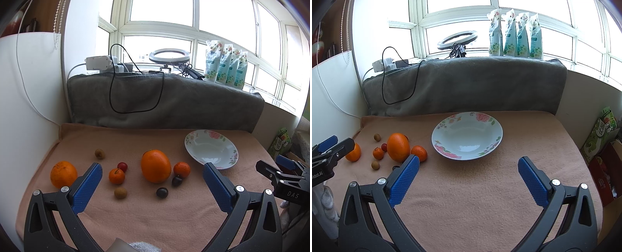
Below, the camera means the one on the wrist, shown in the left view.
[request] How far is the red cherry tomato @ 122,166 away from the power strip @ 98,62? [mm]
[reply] The distance from the red cherry tomato @ 122,166 to the power strip @ 98,62 is 330 millimeters.
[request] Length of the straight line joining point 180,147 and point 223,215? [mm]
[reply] The direct distance between point 180,147 and point 223,215 works out to 239 millimeters.
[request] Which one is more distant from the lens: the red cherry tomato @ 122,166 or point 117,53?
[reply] Of the pair the red cherry tomato @ 122,166 and point 117,53, the one farther out is point 117,53.
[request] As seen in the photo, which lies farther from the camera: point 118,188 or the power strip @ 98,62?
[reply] Seen from the camera, of point 118,188 and the power strip @ 98,62 the further one is the power strip @ 98,62.
